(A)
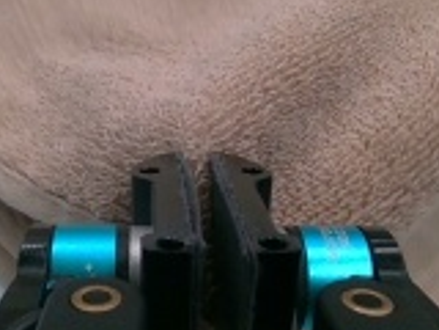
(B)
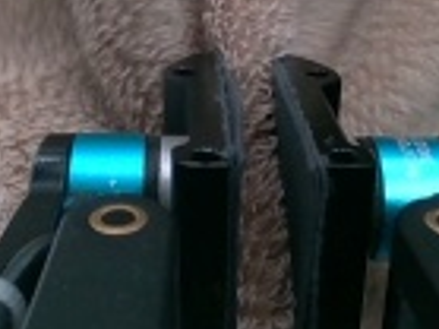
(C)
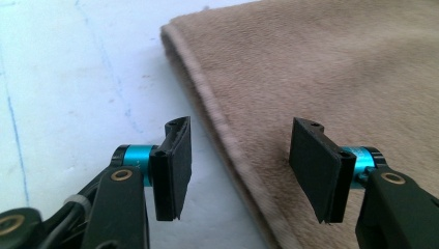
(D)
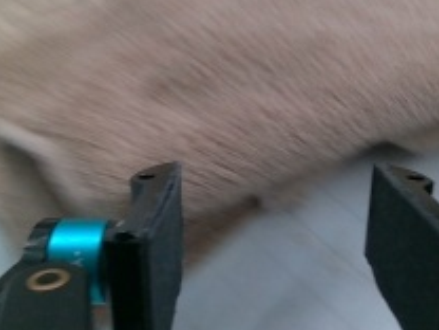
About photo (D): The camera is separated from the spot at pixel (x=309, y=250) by eighteen centimetres.
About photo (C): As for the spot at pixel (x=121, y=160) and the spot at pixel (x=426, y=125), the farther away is the spot at pixel (x=426, y=125).
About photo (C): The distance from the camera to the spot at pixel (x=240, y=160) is ten centimetres.
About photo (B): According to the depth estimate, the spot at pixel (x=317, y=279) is eight centimetres from the camera.
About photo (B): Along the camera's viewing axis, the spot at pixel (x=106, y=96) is eleven centimetres out.
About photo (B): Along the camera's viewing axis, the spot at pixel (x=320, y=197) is eight centimetres out.
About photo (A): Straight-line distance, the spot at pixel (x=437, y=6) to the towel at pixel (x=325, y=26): four centimetres.
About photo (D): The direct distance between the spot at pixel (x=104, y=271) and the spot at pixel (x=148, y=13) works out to eighteen centimetres.
